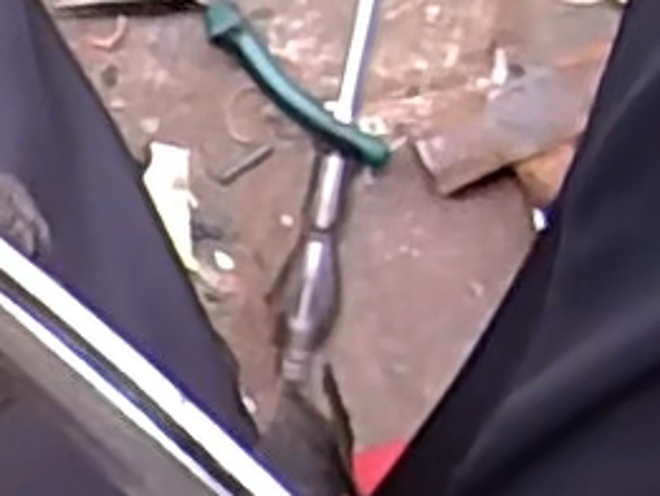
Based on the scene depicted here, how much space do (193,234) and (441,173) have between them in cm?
12.1

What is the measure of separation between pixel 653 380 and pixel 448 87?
0.369 metres

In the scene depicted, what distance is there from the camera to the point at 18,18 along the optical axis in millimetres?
544

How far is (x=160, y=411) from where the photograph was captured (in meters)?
0.199

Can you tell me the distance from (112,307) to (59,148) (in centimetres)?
6.6

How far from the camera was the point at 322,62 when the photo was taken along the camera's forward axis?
717mm

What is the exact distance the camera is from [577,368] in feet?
1.237

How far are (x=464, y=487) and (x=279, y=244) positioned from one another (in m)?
0.319

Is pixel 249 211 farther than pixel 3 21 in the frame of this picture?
Yes

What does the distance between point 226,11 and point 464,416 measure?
322 millimetres

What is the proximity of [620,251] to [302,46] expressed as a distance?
1.232 feet

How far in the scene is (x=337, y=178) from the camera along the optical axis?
0.707 metres

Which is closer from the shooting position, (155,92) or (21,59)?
(21,59)

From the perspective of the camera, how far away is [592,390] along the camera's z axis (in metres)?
0.375

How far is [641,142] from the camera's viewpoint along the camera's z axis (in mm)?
350

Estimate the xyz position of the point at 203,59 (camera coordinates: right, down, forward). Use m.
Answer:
(-0.059, -0.088, 0.718)

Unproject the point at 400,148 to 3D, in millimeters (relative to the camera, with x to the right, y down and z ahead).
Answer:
(32, -46, 710)

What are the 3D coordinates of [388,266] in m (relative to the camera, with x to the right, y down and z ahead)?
(0.027, 0.009, 0.718)

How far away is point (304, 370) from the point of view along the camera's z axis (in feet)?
2.348

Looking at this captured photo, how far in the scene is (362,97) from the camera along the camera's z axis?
71.4 centimetres
